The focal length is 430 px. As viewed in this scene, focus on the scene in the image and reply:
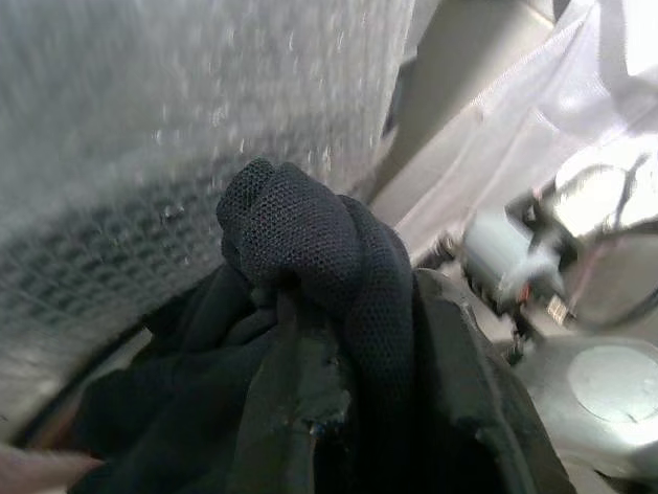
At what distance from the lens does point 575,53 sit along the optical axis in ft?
1.383

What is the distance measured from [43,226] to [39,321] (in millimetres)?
50

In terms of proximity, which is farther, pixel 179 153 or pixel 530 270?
pixel 530 270

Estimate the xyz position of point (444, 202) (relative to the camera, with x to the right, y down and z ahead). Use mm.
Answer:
(165, -64, 608)

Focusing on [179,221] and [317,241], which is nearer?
[317,241]

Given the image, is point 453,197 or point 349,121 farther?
point 453,197

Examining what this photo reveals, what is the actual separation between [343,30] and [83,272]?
0.117 metres

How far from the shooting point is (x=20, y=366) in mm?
159

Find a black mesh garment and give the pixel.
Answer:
(327, 268)

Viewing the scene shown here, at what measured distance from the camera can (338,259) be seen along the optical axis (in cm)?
6.9

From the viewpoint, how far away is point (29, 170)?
0.103 meters

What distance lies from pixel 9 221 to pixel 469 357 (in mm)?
118

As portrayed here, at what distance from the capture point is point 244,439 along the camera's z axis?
0.059 metres

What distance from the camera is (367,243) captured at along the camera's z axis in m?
0.074

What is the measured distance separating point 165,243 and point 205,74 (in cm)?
7.1

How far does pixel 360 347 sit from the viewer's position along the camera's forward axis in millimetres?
66

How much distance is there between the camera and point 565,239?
266 mm

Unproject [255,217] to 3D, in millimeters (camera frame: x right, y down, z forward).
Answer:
(-13, -5, 74)
